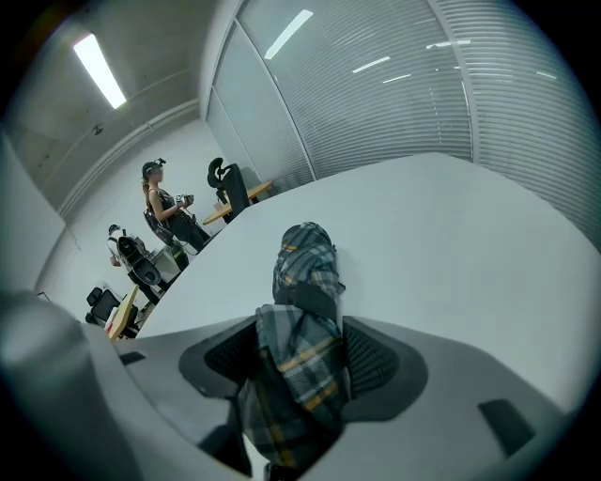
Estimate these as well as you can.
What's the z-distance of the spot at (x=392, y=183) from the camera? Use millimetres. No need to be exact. 318 mm
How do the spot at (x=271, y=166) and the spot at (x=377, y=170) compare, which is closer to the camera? the spot at (x=377, y=170)
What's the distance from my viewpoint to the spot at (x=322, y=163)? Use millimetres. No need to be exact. 992 mm
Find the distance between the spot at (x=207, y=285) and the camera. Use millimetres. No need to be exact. 292 mm
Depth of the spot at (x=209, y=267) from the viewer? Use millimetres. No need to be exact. 357 mm
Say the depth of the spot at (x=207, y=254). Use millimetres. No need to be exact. 447 mm
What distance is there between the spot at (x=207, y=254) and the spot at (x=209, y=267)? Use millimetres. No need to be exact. 120 mm
